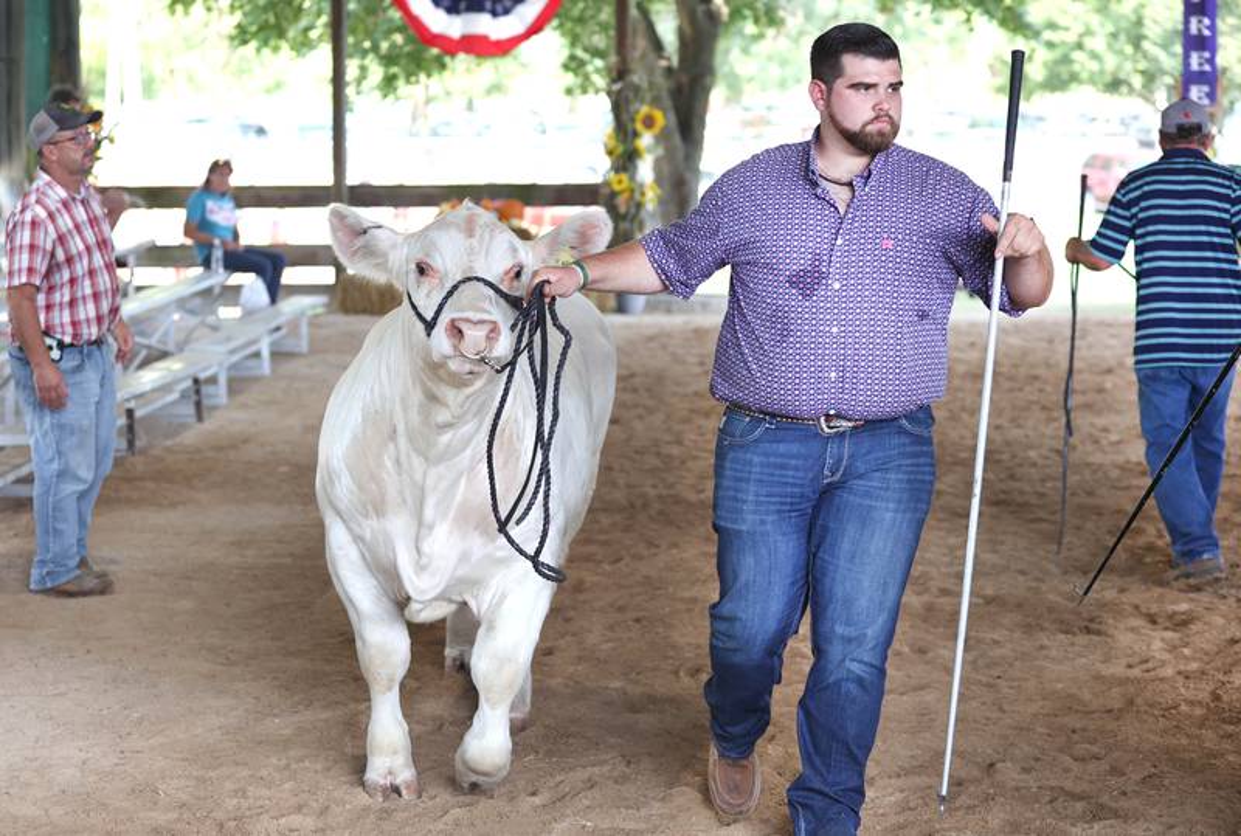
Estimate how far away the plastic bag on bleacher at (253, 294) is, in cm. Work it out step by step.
Edge pixels: (254, 275), (254, 312)
Actual size ≈ 28.6 cm
Size in the image = 312 - 275 = 37 px
Focal length ≈ 1780 px
Depth = focal length · actual size / size in the image = 1780 · 28.6 / 37 = 1375.9 cm
